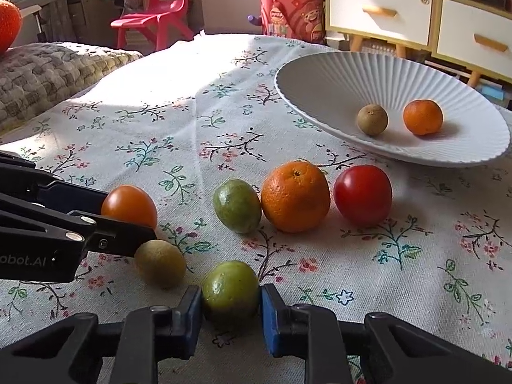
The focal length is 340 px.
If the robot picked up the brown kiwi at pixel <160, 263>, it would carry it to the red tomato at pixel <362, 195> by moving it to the right in the frame.
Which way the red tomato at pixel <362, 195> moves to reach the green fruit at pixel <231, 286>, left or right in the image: left.
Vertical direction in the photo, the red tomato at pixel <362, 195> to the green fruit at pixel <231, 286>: down.
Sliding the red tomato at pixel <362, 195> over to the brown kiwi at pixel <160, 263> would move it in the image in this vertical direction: down.
